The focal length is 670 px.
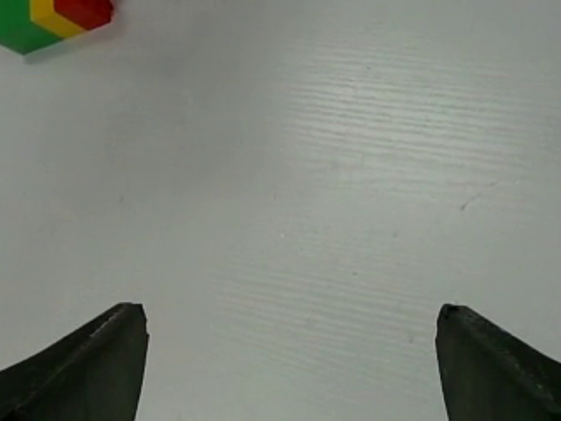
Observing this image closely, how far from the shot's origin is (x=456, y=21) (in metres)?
0.337

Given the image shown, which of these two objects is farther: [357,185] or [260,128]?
[260,128]

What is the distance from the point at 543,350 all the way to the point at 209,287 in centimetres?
17.5

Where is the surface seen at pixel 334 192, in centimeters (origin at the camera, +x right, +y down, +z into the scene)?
(2.8, -0.9, 35.0)

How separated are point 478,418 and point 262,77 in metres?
0.291

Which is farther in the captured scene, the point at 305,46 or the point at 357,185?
the point at 305,46

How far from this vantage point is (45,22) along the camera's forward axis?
42.5cm

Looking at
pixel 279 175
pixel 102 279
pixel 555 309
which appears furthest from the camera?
pixel 102 279

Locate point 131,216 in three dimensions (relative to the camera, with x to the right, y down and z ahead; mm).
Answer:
(-89, 4, 402)

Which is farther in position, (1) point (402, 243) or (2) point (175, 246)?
(2) point (175, 246)

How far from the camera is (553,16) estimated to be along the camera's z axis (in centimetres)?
31.7

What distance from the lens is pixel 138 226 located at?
399 millimetres

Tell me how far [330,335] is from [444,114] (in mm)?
124

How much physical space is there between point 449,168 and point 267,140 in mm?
102

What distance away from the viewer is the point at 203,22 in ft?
1.322

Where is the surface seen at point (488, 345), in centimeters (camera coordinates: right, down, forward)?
(3.5, 2.3, 11.3)

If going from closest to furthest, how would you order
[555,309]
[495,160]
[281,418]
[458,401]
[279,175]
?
1. [458,401]
2. [555,309]
3. [495,160]
4. [281,418]
5. [279,175]

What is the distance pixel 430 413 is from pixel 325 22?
21.1cm

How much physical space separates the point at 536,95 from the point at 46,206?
0.983ft

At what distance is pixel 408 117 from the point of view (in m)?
0.340

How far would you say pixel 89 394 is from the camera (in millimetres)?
111

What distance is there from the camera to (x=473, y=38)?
1.090 ft

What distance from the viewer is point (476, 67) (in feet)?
1.079
